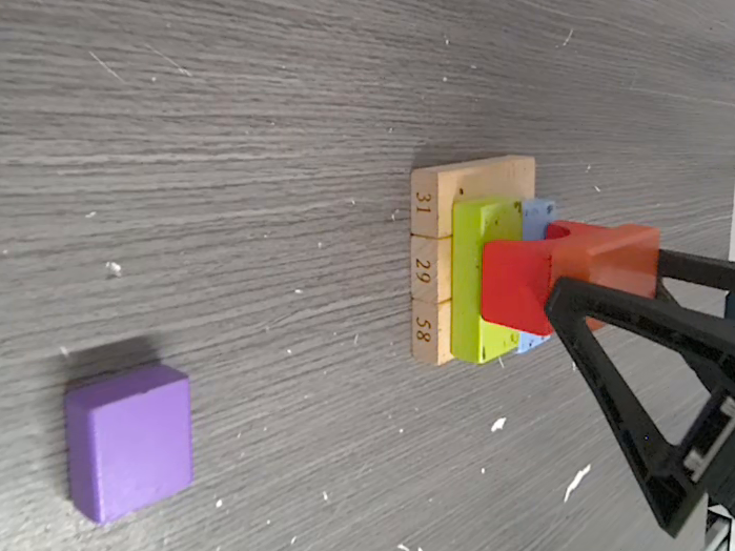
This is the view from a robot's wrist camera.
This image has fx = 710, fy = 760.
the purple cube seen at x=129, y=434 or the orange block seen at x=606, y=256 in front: purple cube
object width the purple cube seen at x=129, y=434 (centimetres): 3.2
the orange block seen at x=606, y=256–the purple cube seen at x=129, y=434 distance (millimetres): 167
